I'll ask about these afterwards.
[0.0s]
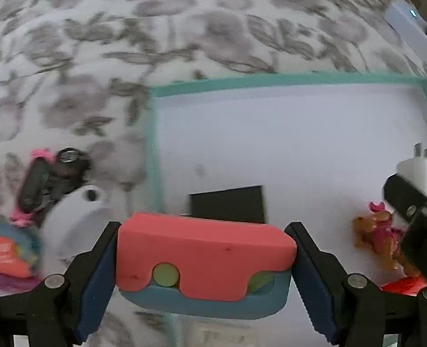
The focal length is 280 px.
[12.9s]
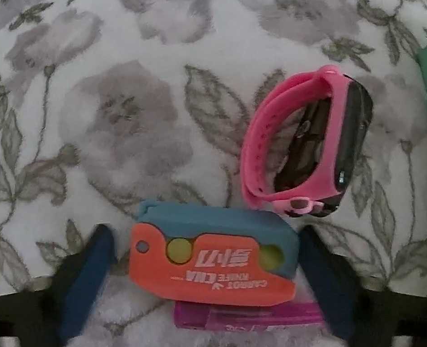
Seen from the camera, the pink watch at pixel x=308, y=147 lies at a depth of 113 mm.
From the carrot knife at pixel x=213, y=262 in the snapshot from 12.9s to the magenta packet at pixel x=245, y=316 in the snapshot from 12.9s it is 30 mm.
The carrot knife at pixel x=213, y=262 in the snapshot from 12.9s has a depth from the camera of 106 mm.
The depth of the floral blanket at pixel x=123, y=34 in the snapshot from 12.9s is 139 mm.
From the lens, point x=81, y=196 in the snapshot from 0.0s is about 169 mm away.
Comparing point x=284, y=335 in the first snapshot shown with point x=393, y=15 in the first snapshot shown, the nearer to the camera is point x=284, y=335 in the first snapshot shown.
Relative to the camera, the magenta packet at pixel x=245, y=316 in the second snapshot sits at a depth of 108 mm.
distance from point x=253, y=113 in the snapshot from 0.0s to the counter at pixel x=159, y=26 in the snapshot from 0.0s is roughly 141 mm
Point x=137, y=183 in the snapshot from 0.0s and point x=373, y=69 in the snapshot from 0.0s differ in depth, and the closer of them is point x=137, y=183 in the snapshot from 0.0s.
